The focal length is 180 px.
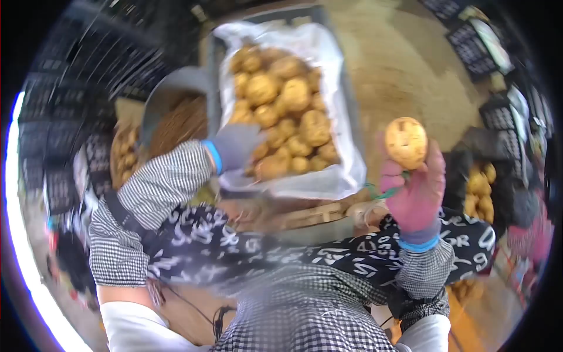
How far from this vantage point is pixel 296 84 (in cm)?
41.5

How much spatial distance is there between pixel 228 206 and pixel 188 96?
1.597 feet

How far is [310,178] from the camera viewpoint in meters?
0.357

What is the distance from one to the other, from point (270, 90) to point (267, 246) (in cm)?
38.6

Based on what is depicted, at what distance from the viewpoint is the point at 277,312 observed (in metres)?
0.211

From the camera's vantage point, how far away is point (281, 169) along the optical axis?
46.6cm

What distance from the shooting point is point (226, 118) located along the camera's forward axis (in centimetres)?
42.0

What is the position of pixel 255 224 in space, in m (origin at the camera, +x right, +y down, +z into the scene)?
(-0.125, 0.189, 0.743)

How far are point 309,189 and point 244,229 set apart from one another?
52.5cm

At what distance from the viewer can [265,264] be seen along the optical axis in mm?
345

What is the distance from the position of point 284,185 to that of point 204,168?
16.7 centimetres

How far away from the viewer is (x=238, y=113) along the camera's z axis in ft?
1.399

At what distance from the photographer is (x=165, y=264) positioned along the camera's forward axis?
0.265 metres

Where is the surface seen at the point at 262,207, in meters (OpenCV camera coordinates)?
(-0.088, 0.106, 0.698)

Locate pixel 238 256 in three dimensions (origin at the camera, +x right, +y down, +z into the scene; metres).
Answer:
(-0.096, 0.160, 0.344)

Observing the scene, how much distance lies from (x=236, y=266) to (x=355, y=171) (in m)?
0.304

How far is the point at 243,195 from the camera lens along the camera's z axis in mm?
393
